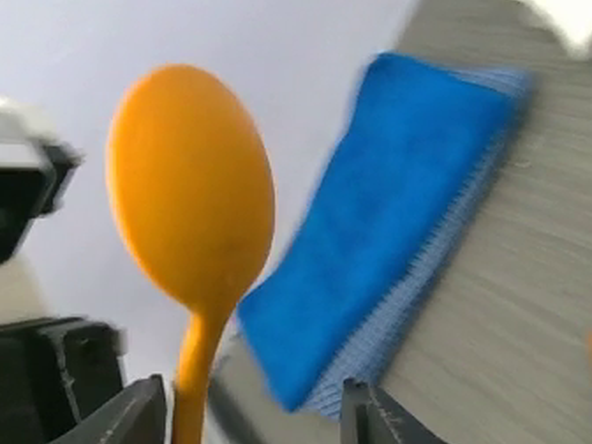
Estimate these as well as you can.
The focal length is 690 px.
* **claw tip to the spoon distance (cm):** 4.8
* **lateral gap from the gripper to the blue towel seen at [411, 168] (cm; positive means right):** +11.5
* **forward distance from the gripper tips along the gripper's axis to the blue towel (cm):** 35.6
